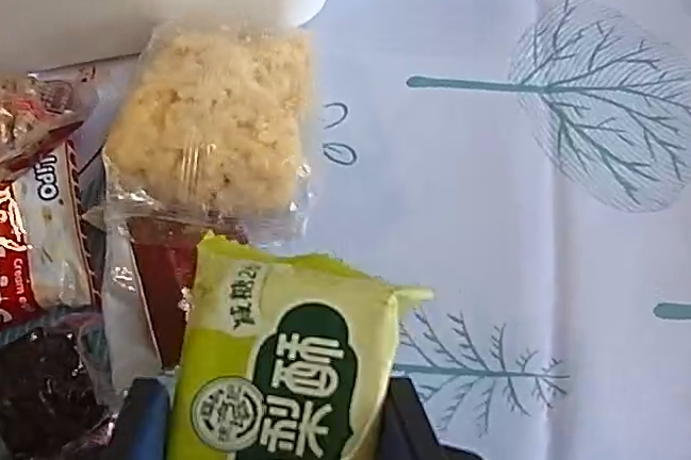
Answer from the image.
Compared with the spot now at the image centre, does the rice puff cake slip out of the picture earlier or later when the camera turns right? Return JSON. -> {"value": "earlier"}
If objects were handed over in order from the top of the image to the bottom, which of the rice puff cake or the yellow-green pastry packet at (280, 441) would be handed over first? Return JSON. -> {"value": "the rice puff cake"}
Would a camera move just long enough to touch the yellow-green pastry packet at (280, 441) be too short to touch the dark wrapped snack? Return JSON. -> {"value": "yes"}
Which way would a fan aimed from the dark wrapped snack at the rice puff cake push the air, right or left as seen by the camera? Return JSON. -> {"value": "right"}
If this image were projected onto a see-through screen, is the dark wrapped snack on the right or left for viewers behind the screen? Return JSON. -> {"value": "right"}
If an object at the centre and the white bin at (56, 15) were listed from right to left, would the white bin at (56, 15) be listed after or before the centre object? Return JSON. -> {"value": "after"}
